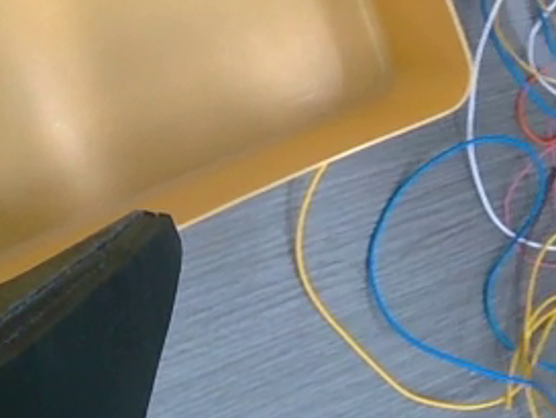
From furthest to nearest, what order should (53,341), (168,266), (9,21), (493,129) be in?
(493,129) → (9,21) → (168,266) → (53,341)

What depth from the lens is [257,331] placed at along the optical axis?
32.3 cm

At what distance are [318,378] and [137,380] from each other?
20.7 cm

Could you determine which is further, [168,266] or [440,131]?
[440,131]

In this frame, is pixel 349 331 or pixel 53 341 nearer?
pixel 53 341

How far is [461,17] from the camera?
33.4 cm

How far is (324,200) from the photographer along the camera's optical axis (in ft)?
1.064

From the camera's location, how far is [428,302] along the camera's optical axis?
34.7cm

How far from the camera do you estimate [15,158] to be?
28.3 centimetres

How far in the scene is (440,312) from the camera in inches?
13.81

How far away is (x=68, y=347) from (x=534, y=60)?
291 millimetres

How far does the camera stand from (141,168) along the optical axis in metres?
0.297

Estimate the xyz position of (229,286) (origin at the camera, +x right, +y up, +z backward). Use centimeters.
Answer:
(-1.7, -2.9, -31.6)

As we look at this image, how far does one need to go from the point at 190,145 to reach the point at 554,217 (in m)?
0.175

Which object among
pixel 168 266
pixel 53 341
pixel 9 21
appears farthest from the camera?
pixel 9 21

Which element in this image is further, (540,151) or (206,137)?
(540,151)

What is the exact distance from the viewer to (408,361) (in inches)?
13.71

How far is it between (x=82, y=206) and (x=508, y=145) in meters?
0.181

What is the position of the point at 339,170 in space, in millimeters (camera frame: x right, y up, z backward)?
(25, 16, -325)

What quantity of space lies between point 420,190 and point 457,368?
0.083 metres

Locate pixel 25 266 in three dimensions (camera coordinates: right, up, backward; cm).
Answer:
(-8.0, -1.8, -28.0)

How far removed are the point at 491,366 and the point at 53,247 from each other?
0.197 m

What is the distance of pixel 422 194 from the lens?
33.9 centimetres
